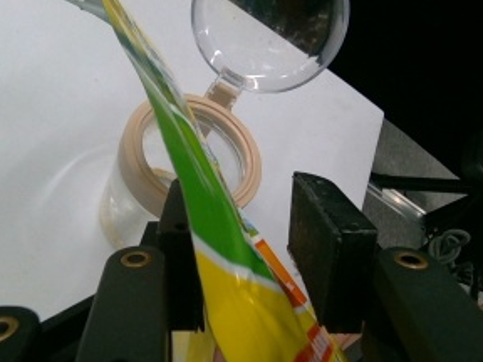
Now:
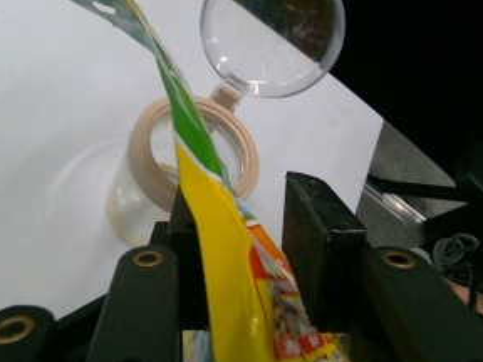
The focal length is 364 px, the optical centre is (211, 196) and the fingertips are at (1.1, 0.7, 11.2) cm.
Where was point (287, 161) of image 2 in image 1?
[288, 160]
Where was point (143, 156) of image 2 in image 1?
[135, 161]
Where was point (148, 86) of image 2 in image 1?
[138, 88]
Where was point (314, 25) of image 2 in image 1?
[314, 13]
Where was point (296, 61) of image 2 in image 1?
[294, 54]
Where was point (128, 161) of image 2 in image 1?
[119, 168]
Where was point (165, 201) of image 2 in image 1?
[158, 207]
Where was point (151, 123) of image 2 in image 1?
[143, 125]
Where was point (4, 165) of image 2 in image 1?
out of view
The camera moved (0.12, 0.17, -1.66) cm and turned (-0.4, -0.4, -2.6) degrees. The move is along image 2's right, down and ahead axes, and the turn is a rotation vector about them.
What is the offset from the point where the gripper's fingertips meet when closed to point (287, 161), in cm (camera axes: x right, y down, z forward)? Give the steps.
Match in image 1: (288, 160)
Lens distortion: small
Without the rotation = (288, 160) rotated by (0.4, 0.4, 2.6) degrees = (292, 161)
Disparity in x = 292 − 287 = 5 px, too small to triangulate
Estimated depth ≈ 37.0 cm
Right of the camera = (x − centre x) × depth / focal length = (287 − 211) × 37.0 / 364 = 7.7 cm
Down from the camera = (y − centre y) × depth / focal length = (161 − 196) × 37.0 / 364 = -3.6 cm
From the fingertips = (right, down, depth) − fingertips = (7.7, -3.6, 37.0) − (1.1, 0.7, 11.2) = (6.6, -4.3, 25.8) cm
Between the fingers? no
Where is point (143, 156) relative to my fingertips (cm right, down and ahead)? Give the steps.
Match in image 1: (135, 161)
Lens distortion: small
Without the rotation = (135, 161) rotated by (0.4, 0.4, 2.6) degrees = (139, 155)
Disparity in x = 139 − 143 = -4 px, too small to triangulate
Estimated depth ≈ 19.9 cm
Right of the camera = (x − centre x) × depth / focal length = (143 − 211) × 19.9 / 364 = -3.7 cm
Down from the camera = (y − centre y) × depth / focal length = (156 − 196) × 19.9 / 364 = -2.2 cm
From the fingertips = (right, down, depth) − fingertips = (-3.7, -2.2, 19.9) − (1.1, 0.7, 11.2) = (-4.8, -2.9, 8.7) cm
Between the fingers? no
